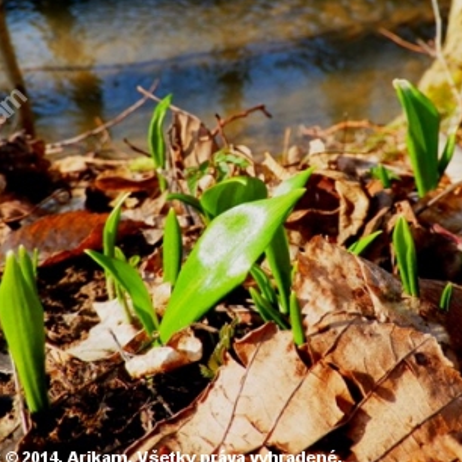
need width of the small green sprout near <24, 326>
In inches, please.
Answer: 0.6in.
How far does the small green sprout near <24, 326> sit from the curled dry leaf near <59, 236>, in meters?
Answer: 0.126m.
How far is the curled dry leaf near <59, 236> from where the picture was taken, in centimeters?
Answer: 45.9cm.
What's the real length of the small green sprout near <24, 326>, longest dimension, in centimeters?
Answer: 5.9cm.
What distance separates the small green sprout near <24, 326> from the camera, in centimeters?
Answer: 33.8cm.
